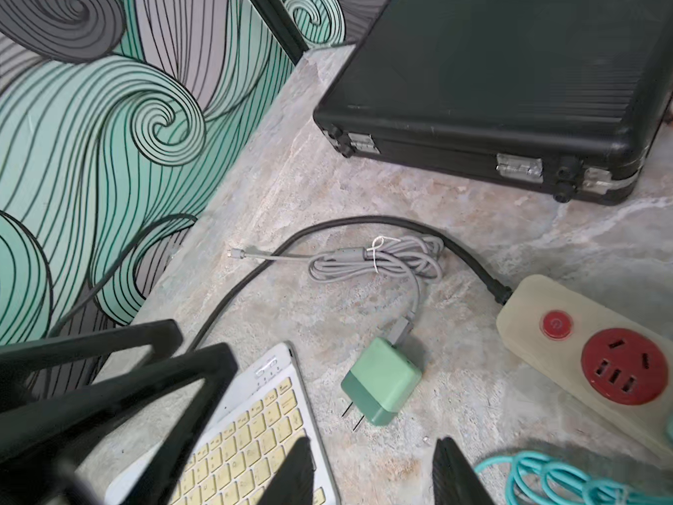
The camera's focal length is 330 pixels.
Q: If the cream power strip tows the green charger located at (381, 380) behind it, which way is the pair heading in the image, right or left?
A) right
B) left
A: A
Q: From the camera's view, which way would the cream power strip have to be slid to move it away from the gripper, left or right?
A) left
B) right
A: B
